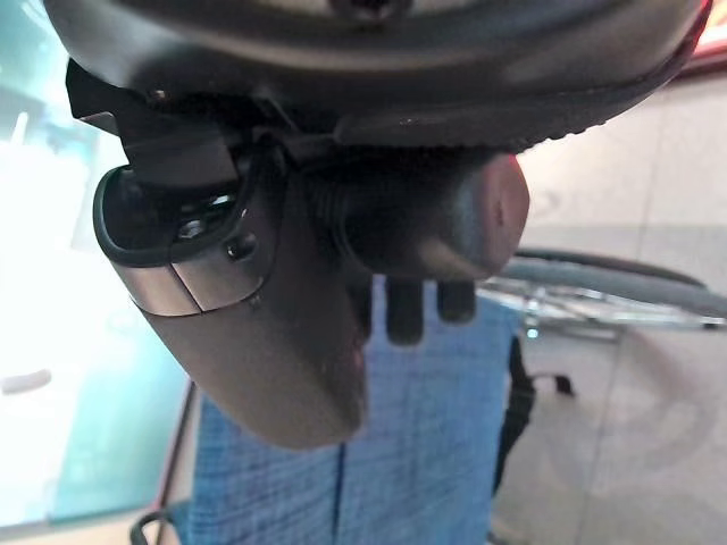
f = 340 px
Camera-wise, the spot at pixel (364,499) or the spot at pixel (573,438), which is closer?
The spot at pixel (364,499).

The spot at pixel (671,460) is how far from the camera?
575 millimetres.

Can you tell how far the spot at pixel (427,439) is from the camera?
311 millimetres.

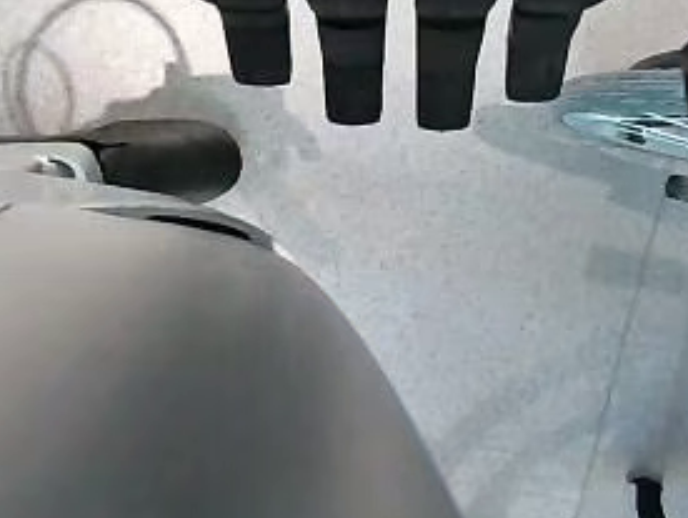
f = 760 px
Camera-wise, the spot at pixel (591,211) or the spot at pixel (316,449), which is closer?
The spot at pixel (316,449).

The spot at pixel (619,474) is how far from the camera?
944 millimetres.

Can you tell how far the spot at pixel (659,309) is from the camera?
899 millimetres.

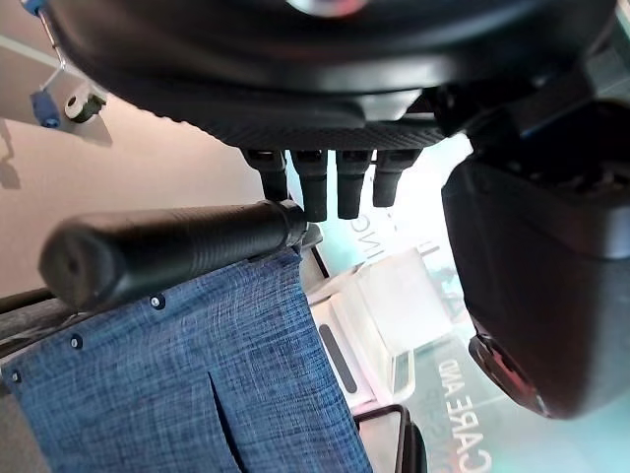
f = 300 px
Camera-wise, the spot at pixel (382,147) or the spot at pixel (286,326), which is closer?
The spot at pixel (382,147).

The spot at pixel (361,85) is how far from the camera?
49 millimetres.

Can you tell how far the spot at pixel (513,329) is from the camera?
73 millimetres.

